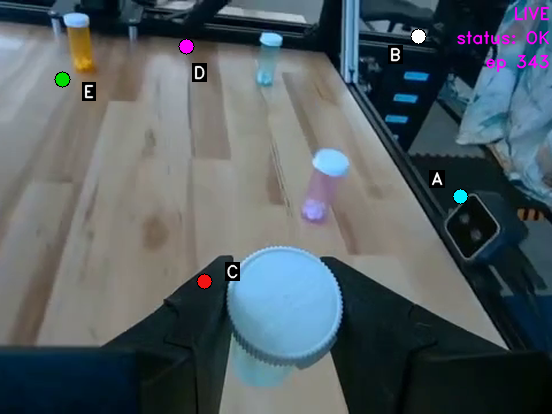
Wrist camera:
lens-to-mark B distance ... 69.6cm
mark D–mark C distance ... 54.7cm
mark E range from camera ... 42.6cm
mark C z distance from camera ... 8.3cm
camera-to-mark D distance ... 55.1cm
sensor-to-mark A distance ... 179.9cm
